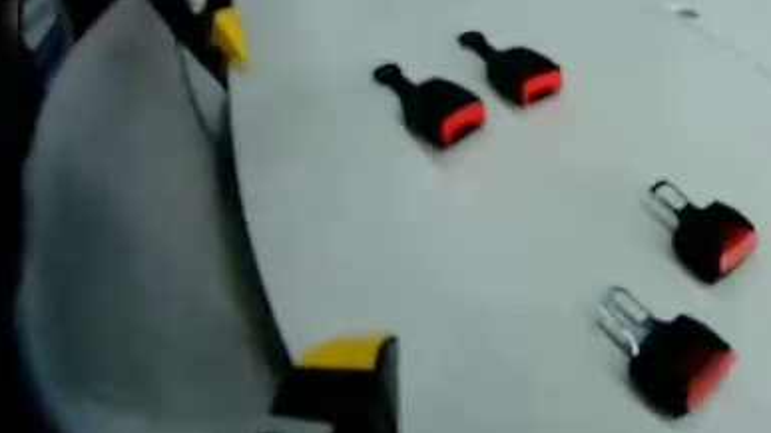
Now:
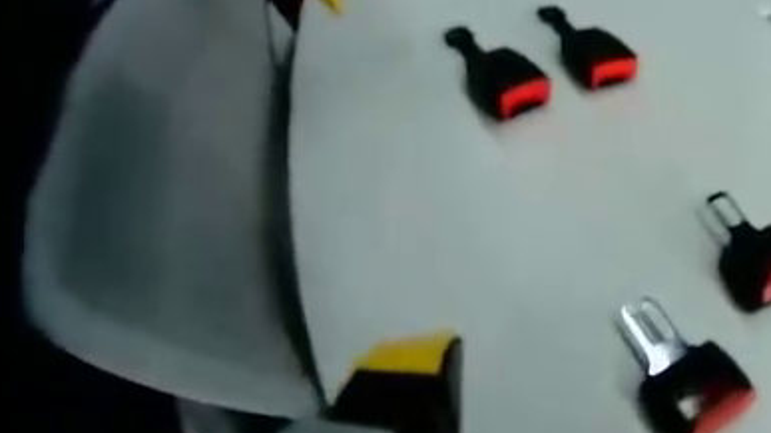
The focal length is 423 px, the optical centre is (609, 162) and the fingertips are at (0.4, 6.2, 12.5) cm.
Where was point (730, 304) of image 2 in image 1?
[690, 278]
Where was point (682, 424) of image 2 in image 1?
[673, 394]
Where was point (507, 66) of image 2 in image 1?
[439, 95]
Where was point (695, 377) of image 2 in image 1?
[676, 350]
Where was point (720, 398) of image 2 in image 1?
[703, 365]
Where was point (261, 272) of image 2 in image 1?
[243, 335]
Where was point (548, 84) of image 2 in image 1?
[482, 107]
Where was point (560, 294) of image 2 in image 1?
[531, 297]
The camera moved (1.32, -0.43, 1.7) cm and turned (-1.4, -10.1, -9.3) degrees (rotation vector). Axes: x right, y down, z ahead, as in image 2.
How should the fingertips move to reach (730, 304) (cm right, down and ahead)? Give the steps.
In image 1: (690, 278)
Lens distortion: too large to triangulate
Depth ≈ 25.6 cm
Right of the camera ≈ 7.9 cm
Down from the camera ≈ 9.2 cm
Offset = (right, down, depth) - fingertips = (7.9, 9.2, 25.6) - (0.4, 6.2, 12.5) = (7.5, 3.0, 13.1) cm
Between the fingers? no
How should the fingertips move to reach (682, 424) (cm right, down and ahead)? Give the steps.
In image 1: (673, 394)
Lens distortion: too large to triangulate
Depth ≈ 18.0 cm
Right of the camera ≈ 3.7 cm
Down from the camera ≈ 13.1 cm
Offset = (right, down, depth) - fingertips = (3.7, 13.1, 18.0) - (0.4, 6.2, 12.5) = (3.3, 6.9, 5.5) cm
Between the fingers? no
